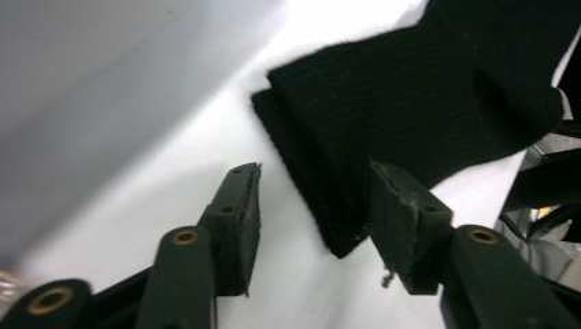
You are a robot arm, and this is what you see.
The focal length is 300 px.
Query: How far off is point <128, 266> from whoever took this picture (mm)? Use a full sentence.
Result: Measured from the camera, point <128, 266> is 98 mm away.
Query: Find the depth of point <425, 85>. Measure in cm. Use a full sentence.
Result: Point <425, 85> appears at a camera distance of 14.7 cm.
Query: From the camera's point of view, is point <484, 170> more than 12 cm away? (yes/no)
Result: yes
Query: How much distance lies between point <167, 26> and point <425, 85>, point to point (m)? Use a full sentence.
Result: The distance of point <167, 26> from point <425, 85> is about 0.120 m.
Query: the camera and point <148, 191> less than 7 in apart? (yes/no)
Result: yes
